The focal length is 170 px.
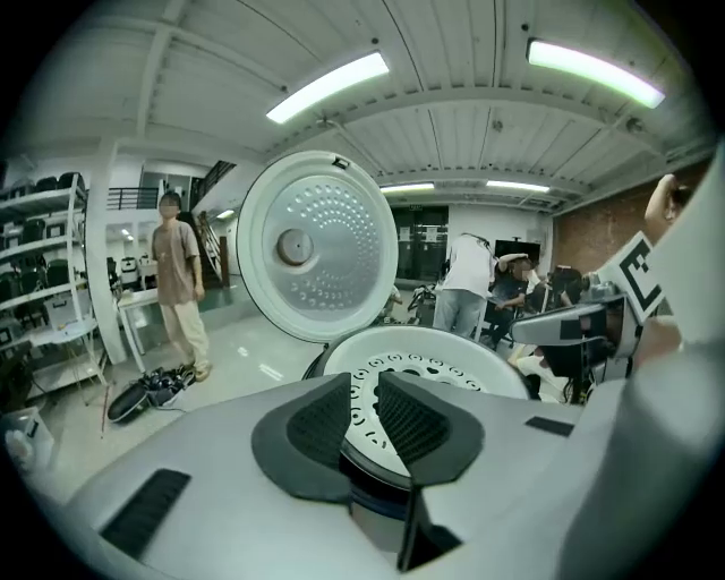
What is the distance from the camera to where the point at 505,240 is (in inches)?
141.05

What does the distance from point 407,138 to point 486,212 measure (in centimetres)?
304.2

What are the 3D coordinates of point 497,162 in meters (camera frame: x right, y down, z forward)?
(2.351, -2.226, 2.125)

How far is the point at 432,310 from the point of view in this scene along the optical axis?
1.906 metres

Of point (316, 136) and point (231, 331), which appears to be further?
point (231, 331)

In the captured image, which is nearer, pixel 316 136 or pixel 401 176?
pixel 316 136

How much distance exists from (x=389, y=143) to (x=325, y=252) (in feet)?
9.909

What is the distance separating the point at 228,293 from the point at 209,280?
91.0 cm

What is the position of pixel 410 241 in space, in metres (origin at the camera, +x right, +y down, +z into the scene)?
(1.313, -1.328, 4.611)

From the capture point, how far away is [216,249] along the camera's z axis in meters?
3.457

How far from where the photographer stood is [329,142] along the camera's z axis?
2161 mm

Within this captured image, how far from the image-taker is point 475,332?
1.647 m

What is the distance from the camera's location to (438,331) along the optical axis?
25.8cm

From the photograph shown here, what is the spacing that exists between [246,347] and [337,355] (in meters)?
2.172

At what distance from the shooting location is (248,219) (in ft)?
0.467

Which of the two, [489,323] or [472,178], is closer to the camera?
[489,323]

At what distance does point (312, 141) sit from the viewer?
1866 millimetres
